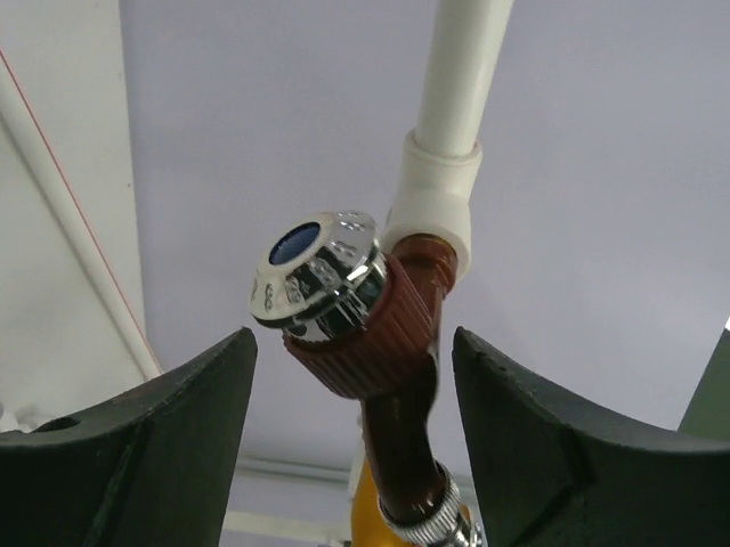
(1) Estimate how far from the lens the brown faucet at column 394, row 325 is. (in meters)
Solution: Approximately 0.115 m.
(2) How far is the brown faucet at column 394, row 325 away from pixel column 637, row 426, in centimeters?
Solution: My estimate is 5.8 cm.
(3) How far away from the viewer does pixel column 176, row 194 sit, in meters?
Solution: It's roughly 0.667 m from the lens.
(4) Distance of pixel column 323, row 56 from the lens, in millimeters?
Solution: About 586 mm from the camera.
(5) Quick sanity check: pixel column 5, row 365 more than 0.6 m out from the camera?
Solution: no
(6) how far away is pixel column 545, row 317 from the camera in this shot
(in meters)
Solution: Roughly 0.714 m from the viewpoint.
